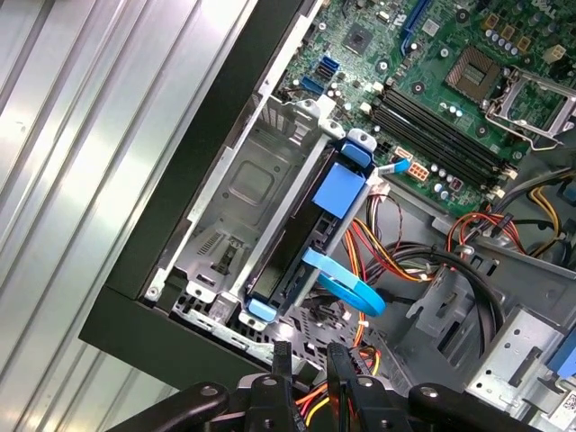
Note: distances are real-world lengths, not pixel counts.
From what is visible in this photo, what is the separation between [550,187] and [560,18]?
15.6cm

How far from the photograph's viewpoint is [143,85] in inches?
13.44

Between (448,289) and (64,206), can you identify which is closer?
(448,289)

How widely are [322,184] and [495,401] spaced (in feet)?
0.567

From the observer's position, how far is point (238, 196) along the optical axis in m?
0.353

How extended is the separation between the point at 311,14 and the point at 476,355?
0.841ft

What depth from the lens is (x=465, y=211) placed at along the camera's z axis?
0.349 m

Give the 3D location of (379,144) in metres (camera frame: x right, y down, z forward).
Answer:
(0.085, -0.071, 0.329)

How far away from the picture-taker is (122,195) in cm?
35.5

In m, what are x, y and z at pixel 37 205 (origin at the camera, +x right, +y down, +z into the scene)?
(-0.251, -0.015, 0.352)

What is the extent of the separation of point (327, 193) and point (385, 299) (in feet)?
0.689

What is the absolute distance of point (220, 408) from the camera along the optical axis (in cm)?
9.7

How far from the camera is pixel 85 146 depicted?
0.346m

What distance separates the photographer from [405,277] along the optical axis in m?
0.299

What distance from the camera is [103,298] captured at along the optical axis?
18.9 cm

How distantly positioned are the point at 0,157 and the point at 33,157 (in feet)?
0.102

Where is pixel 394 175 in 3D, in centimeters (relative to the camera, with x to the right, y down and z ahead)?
(10.3, -4.3, 34.4)

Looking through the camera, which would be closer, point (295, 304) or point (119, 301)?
point (119, 301)

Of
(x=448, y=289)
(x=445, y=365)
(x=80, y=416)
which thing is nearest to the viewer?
(x=445, y=365)

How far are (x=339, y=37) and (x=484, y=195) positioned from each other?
206 mm

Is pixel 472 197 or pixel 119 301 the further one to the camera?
pixel 472 197

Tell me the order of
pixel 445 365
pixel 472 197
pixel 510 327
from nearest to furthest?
pixel 510 327 < pixel 445 365 < pixel 472 197

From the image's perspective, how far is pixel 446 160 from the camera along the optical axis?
1.096 ft
